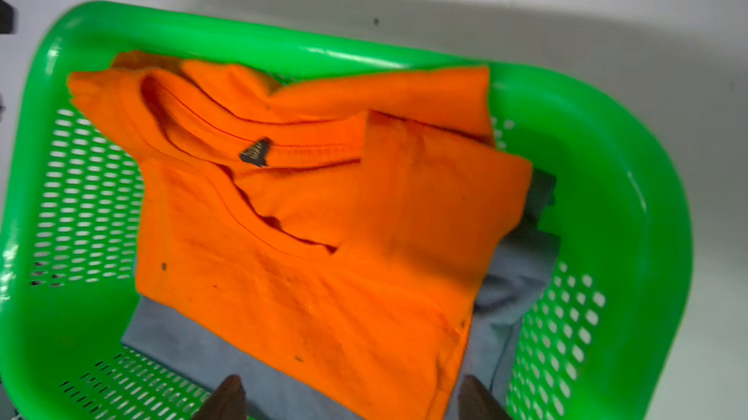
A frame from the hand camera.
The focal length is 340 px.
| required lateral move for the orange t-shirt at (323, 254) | left |
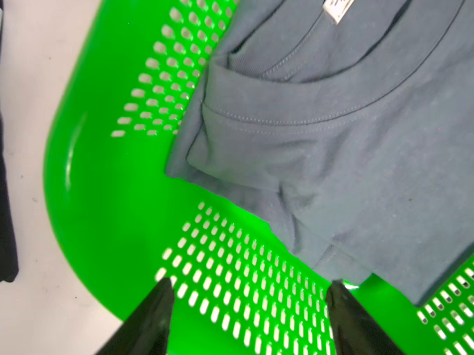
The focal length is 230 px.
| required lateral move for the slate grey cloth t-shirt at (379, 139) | right |
